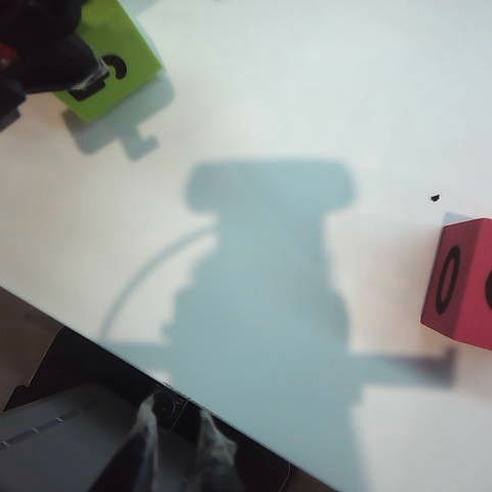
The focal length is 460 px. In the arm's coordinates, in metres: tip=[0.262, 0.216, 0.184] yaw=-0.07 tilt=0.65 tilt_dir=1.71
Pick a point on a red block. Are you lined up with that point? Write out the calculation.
Red block: pixel (482, 302)
Going straight down, the gripper lands at: (250, 340)
Error right in the picture ≈ 0.096 m
Error up in the picture ≈ 0.024 m
Picture right, in the arm's axes = (cos(yaw), sin(yaw)) = (cos(-0.07), sin(-0.07)) = (0.998, -0.070)
Picture up, in the arm's axes = (-sin(yaw), cos(yaw)) = (0.070, 0.998)
Move = error right × picture right + error up × picture up = 0.096 × (0.998, -0.070) + 0.024 × (0.070, 0.998) = (0.097, 0.017) m
New position = tip + move = (0.262, 0.216) + (0.097, 0.017) = (0.359, 0.233) m
Distance to move = √(0.097² + 0.017²) = 0.098 m
Lined up (within 0.02 m)? 0.098 ≥ 0.02, so no
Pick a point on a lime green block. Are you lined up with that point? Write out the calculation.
Lime green block: pixel (106, 28)
Going straight down, the gripper lands at: (250, 340)
Error right in the picture ≈ -0.061 m
Error up in the picture ≈ 0.145 m
Picture right, in the arm's axes = (cos(yaw), sin(yaw)) = (cos(-0.07), sin(-0.07)) = (0.998, -0.070)
Picture up, in the arm's axes = (-sin(yaw), cos(yaw)) = (0.070, 0.998)
Move = error right × picture right + error up × picture up = -0.061 × (0.998, -0.070) + 0.145 × (0.070, 0.998) = (-0.051, 0.149) m
New position = tip + move = (0.262, 0.216) + (-0.051, 0.149) = (0.211, 0.365) m
Distance to move = √((-0.051)² + 0.149²) = 0.157 m
Lined up (within 0.02 m)? 0.157 ≥ 0.02, so no
